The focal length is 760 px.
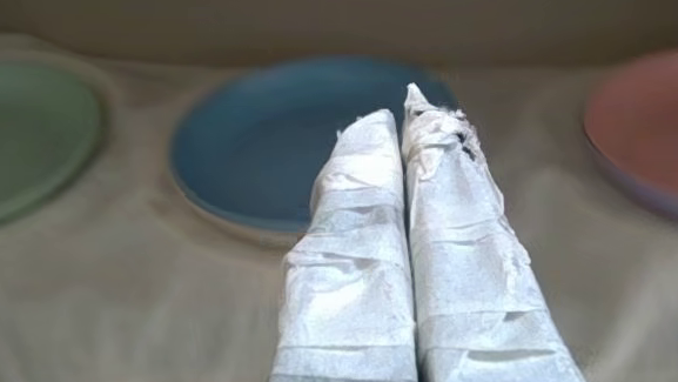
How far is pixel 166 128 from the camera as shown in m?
0.53

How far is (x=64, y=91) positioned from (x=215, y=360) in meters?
0.26

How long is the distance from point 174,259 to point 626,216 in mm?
266

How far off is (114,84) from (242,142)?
126 mm

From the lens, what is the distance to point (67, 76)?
1.918 feet

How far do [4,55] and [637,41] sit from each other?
54.3 centimetres

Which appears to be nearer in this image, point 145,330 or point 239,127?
point 145,330

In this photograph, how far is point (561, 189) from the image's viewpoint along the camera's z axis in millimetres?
462

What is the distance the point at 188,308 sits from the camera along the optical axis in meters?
0.43

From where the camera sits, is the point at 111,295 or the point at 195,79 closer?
the point at 111,295

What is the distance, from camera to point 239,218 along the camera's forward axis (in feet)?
1.43

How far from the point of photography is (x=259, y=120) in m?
0.55

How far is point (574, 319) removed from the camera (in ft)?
1.37

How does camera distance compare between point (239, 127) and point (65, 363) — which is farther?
point (239, 127)

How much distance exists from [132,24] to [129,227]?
28.2 cm

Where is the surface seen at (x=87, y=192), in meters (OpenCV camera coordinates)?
(-0.164, 0.001, 0.491)

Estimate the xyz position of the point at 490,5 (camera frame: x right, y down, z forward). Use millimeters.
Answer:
(131, -160, 647)

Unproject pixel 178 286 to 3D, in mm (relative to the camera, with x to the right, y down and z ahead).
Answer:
(-93, 55, 436)

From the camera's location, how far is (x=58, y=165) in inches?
20.09

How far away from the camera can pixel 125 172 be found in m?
0.50

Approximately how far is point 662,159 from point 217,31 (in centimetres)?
38.9
